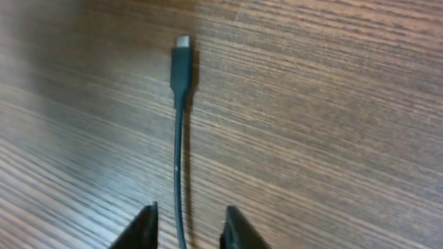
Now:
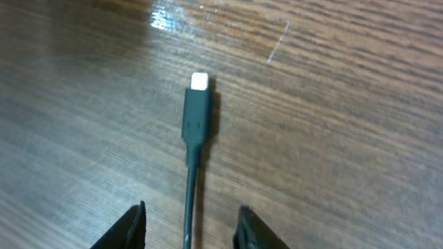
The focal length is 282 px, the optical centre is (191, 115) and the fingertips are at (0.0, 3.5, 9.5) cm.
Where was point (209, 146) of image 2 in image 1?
[192, 94]
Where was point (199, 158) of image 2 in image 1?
[184, 103]
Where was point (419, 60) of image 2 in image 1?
[343, 11]
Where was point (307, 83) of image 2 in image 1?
[264, 36]
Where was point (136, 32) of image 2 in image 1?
[133, 10]
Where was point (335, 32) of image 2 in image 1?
out of view
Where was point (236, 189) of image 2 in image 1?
[215, 126]
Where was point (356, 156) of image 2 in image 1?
[304, 88]
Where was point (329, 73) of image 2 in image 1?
[279, 27]
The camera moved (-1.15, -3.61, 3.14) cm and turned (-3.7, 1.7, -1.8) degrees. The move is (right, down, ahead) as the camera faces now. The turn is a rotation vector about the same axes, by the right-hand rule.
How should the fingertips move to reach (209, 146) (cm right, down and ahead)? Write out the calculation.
Same point in image 1: (192, 94)
Lens distortion: small
Corrected for the turn = (192, 94) rotated by (3.7, -1.7, 1.8) degrees = (185, 75)
Shift in y = 75 - 146 = -71 px
Pixels from centre = 75 - 115 = -40 px
Depth = (focal length * move down - pixels from centre * move ahead) / shift = (282 * (-3.61) - (-40) * 3.14) / (-71) = (-1018.02 - (-125.6)) / (-71) = -892.42 / (-71) = 12.6 cm
Right of the camera = (x - centre x) * depth / focal length = (209 - 191) * 12.6 / 282 = 0.8 cm
Down from the camera = (y - centre y) * depth / focal length = (146 - 115) * 12.6 / 282 = 1.4 cm
From the fingertips = (right, down, depth) - fingertips = (0.8, 1.4, 12.6) - (0.0, 3.5, 9.5) = (0.8, -2.1, 3.1) cm
If I closed now, would that point be between the fingertips? no
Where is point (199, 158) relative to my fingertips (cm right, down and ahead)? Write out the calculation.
Same point in image 1: (184, 103)
Lens distortion: small
Corrected for the turn = (184, 103) rotated by (3.7, -1.7, 1.8) degrees = (176, 84)
Shift in y = 84 - 158 = -74 px
Pixels from centre = 84 - 115 = -31 px
Depth = (focal length * move down - pixels from centre * move ahead) / shift = (282 * (-3.61) - (-31) * 3.14) / (-74) = (-1018.02 - (-97.34)) / (-74) = -920.68 / (-74) = 12.4 cm
Right of the camera = (x - centre x) * depth / focal length = (199 - 191) * 12.4 / 282 = 0.4 cm
Down from the camera = (y - centre y) * depth / focal length = (158 - 115) * 12.4 / 282 = 1.9 cm
From the fingertips = (right, down, depth) - fingertips = (0.4, 1.9, 12.4) - (0.0, 3.5, 9.5) = (0.4, -1.6, 2.9) cm
If I closed now, would that point be between the fingertips? no
